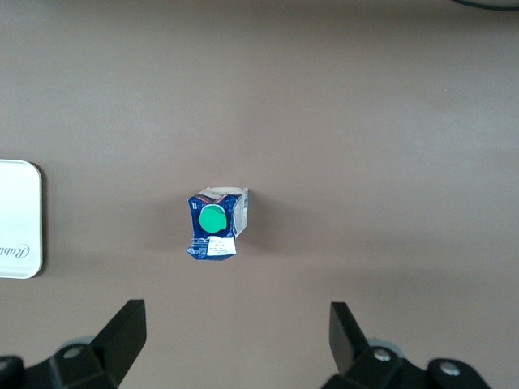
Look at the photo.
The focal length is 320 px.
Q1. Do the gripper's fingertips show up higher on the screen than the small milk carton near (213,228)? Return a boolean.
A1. False.

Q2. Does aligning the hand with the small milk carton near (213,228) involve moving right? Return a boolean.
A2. False

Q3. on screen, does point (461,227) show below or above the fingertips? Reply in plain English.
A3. In the shot, point (461,227) is above the fingertips.

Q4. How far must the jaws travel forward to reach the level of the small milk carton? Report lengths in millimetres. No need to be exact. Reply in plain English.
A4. Projected onto the approach axis, the distance from the fingertips to the small milk carton comes to 226 mm.

